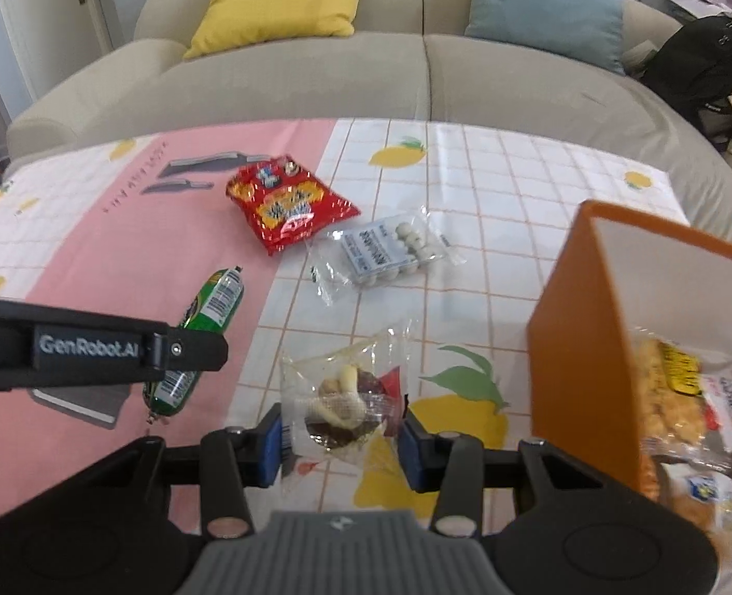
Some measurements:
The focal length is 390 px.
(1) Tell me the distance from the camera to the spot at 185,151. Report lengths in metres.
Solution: 0.455
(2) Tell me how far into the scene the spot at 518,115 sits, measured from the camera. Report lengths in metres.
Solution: 0.505
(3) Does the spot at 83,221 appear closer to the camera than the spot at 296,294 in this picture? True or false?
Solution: False
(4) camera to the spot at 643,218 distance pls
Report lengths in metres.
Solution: 0.172
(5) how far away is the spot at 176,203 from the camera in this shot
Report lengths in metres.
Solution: 0.373
